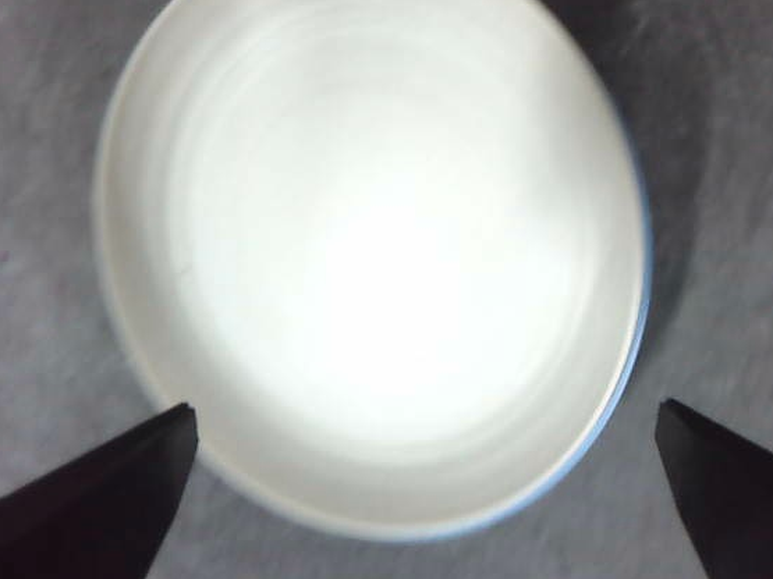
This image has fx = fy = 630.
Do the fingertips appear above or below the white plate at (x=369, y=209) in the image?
Below.
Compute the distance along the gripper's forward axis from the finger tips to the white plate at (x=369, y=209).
12.9cm.
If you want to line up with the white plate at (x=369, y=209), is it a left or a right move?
Left.
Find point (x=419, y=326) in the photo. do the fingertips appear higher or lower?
Lower.
